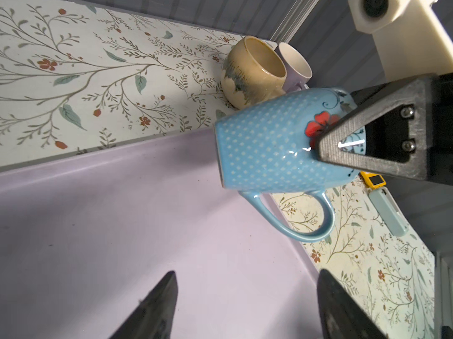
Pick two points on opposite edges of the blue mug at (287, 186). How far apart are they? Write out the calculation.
Actual size ≈ 10.4 cm
Endpoints: (284, 95), (289, 236)
Size in the image = √((289 - 284)² + (236 - 95)²) = 141 px
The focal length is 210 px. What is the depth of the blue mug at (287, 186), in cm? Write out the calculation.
Distance = focal length × actual size / size in the image = 210 × 10.4 / 141 = 15.5 cm
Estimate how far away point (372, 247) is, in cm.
39.9
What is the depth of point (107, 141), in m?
0.221
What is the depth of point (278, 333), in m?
0.221
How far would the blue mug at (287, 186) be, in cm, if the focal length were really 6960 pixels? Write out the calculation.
Distance = focal length × actual size / size in the image = 6960 × 10.4 / 141 = 513.4 cm
